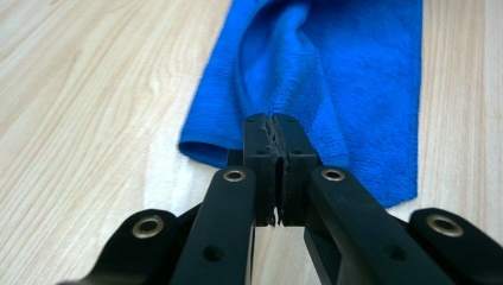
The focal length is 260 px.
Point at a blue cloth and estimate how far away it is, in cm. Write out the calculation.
Location: (314, 61)
Opposite edges: (196, 96), (418, 103)
Apparent size = sqrt((418 - 196)^2 + (103 - 96)^2) = 222 px
Physical size: about 13.0 cm
Depth = focal length * physical size / apparent size = 260 * 13.0 / 222 = 15.2 cm
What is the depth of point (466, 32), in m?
0.171
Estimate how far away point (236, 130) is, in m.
0.141
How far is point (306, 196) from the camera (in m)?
0.083
